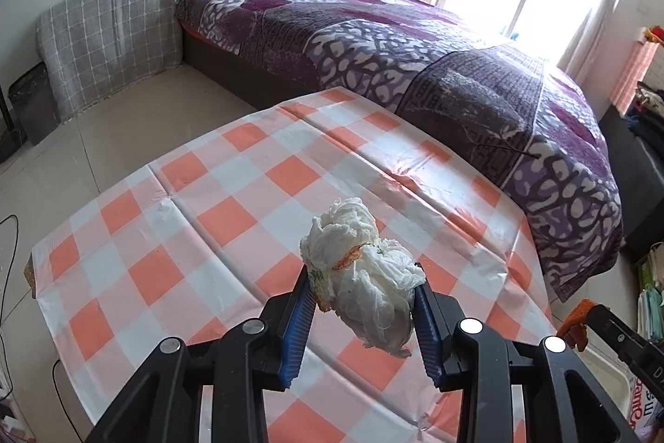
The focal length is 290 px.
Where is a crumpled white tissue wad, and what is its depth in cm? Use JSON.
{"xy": [364, 266], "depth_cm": 11.0}
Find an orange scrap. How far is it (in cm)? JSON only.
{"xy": [580, 313], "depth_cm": 15.3}
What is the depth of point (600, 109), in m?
1.68
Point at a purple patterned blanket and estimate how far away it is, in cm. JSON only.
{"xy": [415, 48], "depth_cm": 60.4}
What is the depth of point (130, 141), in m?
0.69
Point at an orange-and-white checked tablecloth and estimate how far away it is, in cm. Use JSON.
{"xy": [206, 220], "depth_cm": 30.6}
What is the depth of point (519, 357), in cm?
6.4
